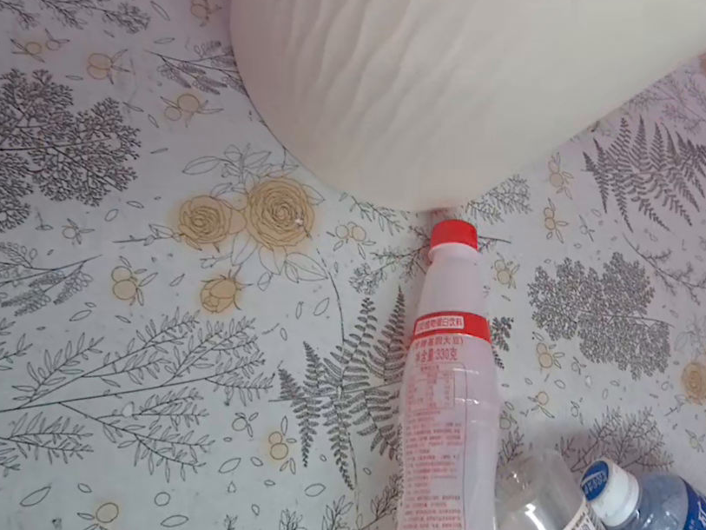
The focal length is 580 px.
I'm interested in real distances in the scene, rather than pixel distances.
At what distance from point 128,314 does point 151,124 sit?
10.0 cm

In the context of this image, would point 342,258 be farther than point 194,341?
Yes

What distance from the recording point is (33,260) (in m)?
0.312

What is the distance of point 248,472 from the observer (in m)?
0.313

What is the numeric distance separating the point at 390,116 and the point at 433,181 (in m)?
0.064

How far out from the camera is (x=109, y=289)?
318 mm

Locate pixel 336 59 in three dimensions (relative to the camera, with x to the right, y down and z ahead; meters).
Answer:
(-0.006, -0.087, 0.266)

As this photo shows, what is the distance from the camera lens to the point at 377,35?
0.777 ft

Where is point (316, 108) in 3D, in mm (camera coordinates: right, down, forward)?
(-17, -76, 306)

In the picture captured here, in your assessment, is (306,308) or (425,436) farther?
(306,308)

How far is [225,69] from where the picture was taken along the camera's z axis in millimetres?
369

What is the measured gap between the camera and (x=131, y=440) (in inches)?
11.93

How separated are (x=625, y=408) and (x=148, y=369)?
30.7cm

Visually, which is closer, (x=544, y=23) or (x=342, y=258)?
(x=544, y=23)

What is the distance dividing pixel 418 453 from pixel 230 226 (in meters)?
0.156

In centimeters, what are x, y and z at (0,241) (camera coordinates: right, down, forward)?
(-16.3, -1.2, 31.0)

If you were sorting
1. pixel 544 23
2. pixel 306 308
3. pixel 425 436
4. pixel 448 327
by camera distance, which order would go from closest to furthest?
pixel 544 23, pixel 425 436, pixel 448 327, pixel 306 308

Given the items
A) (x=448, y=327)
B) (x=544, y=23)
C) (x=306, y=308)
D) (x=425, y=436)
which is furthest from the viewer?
(x=306, y=308)

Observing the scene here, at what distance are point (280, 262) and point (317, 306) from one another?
0.103 ft

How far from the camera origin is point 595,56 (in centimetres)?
20.4

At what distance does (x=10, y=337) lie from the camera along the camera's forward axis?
0.986 feet

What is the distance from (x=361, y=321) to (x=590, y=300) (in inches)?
7.00

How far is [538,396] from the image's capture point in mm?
374
